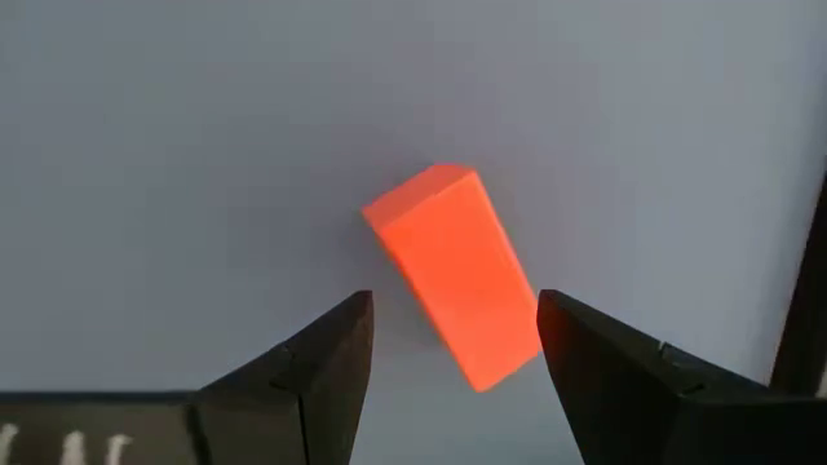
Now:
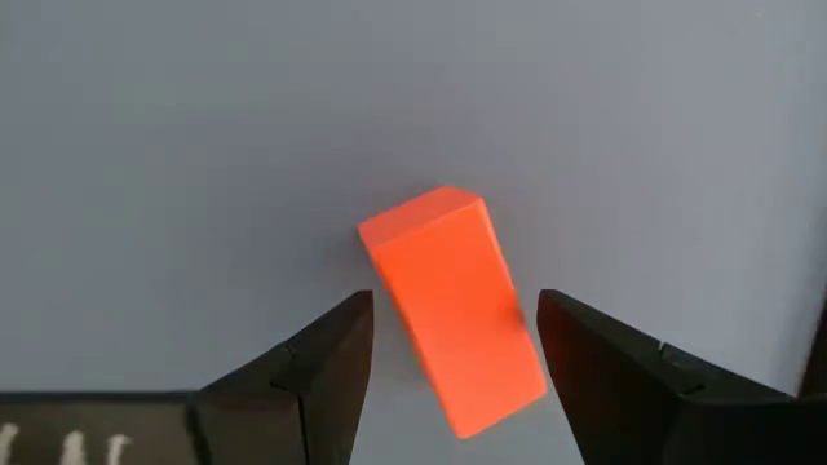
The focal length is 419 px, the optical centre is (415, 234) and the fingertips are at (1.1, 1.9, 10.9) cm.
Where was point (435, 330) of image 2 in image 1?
[445, 299]
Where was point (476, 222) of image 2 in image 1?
[472, 196]
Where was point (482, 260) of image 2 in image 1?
[483, 232]
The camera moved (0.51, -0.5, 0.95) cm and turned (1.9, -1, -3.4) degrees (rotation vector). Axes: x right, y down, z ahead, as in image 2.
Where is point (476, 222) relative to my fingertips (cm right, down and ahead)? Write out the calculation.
In image 1: (472, 196)
Lens distortion: small
With the camera's turn undone = (472, 196) rotated by (-1.9, 1, 3.4) degrees = (481, 214)
Parallax in y = 214 - 222 = -8 px, too small to triangulate
Estimated depth ≈ 9.8 cm
Right of the camera = (x - centre x) * depth / focal length = (476 - 415) * 9.8 / 419 = 1.4 cm
Down from the camera = (y - centre y) * depth / focal length = (222 - 234) * 9.8 / 419 = -0.3 cm
From the fingertips = (right, down, depth) - fingertips = (1.4, -0.3, 9.8) - (1.1, 1.9, 10.9) = (0.3, -2.2, -1.1) cm
If I closed now, would that point be between the fingertips? no
